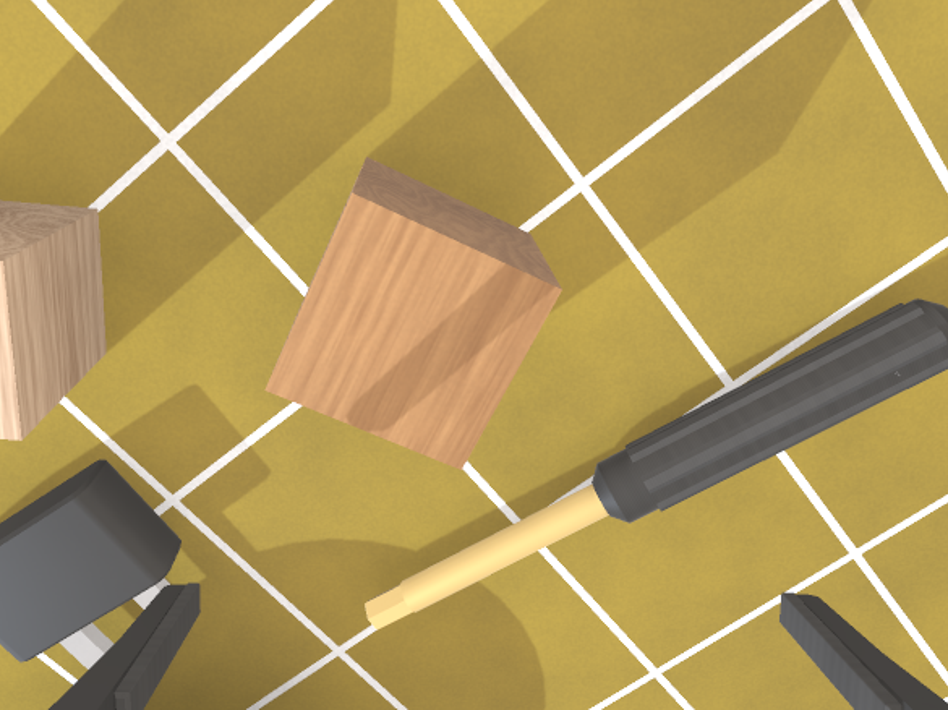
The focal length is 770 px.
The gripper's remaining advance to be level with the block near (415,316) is 7 millimeters.
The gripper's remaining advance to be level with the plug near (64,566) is 40 millimeters.
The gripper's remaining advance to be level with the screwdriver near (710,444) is 38 millimeters.
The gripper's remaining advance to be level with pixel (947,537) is 60 millimeters.
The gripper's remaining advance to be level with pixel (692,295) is 45 millimeters.
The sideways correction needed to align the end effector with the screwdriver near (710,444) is 47 millimeters to the right.
